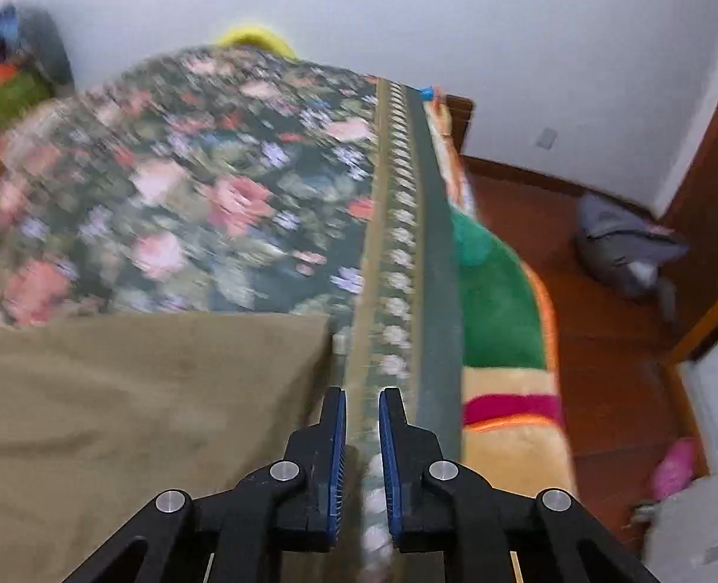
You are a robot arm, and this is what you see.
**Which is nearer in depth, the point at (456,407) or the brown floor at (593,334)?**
The nearer to the camera, of the point at (456,407) and the brown floor at (593,334), is the point at (456,407).

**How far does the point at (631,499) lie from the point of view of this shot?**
The point at (631,499) appears at a camera distance of 61.8 centimeters.

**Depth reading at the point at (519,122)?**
In camera coordinates, the point at (519,122) has a depth of 134.8 centimeters.

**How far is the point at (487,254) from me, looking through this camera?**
The distance from the camera to the point at (487,254) is 29.8 centimeters.

